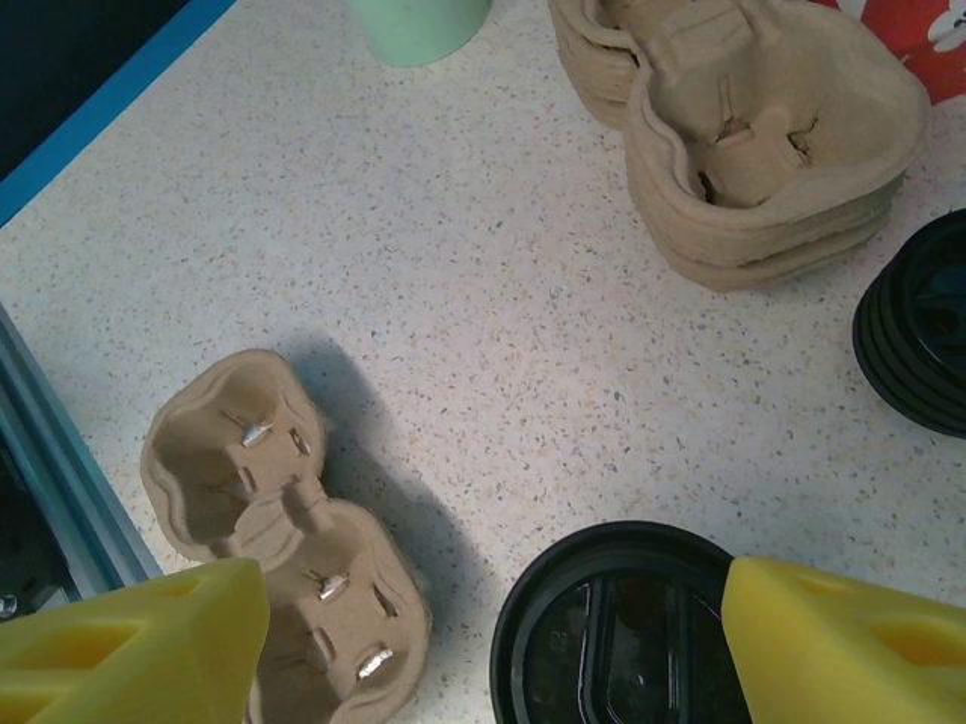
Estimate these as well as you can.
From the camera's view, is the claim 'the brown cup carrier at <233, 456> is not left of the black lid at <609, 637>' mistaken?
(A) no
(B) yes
(B) yes
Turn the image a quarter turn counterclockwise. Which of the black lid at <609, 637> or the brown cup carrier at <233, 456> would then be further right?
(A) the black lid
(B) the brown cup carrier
(A) the black lid
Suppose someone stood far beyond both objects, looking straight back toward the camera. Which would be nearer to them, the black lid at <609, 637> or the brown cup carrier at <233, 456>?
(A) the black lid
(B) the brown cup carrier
(B) the brown cup carrier
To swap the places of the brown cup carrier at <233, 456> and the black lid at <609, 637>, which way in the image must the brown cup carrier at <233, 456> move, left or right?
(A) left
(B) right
(B) right
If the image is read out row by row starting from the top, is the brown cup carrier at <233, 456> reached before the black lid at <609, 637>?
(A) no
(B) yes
(B) yes
